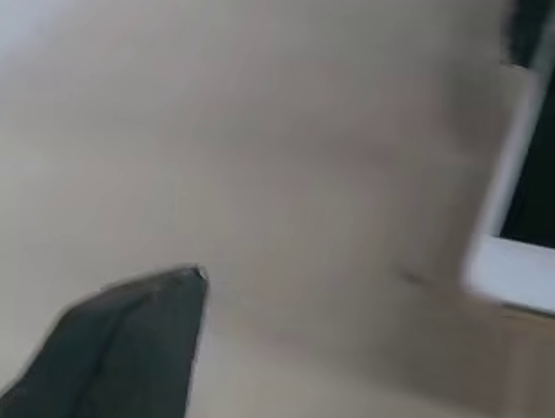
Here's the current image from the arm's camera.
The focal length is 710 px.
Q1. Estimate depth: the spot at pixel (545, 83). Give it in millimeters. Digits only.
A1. 196

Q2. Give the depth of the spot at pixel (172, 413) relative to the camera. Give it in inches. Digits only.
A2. 3.5

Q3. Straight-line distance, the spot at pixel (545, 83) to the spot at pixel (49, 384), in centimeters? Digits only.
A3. 16.9

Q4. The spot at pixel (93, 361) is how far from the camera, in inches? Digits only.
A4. 2.8

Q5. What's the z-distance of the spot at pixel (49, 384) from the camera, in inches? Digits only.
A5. 2.7

